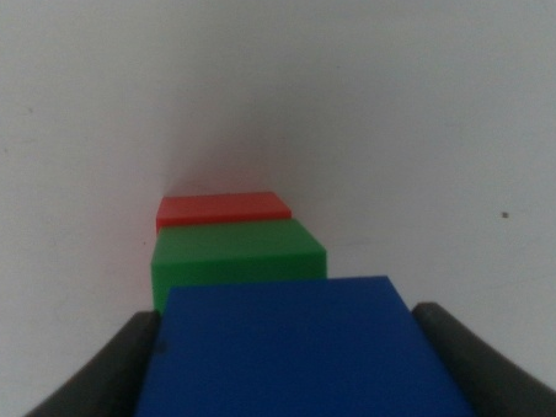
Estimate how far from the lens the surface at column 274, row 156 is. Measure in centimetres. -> 24.3 cm, roughly.
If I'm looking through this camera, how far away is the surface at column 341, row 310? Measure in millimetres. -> Roughly 128 mm from the viewpoint.
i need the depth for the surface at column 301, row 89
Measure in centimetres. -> 24.1 cm from the camera.
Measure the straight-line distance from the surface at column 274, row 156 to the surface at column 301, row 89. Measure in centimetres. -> Looks like 3.1 cm.
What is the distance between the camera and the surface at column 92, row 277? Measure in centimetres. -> Looks like 23.9 cm.
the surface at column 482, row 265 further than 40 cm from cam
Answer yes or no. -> no
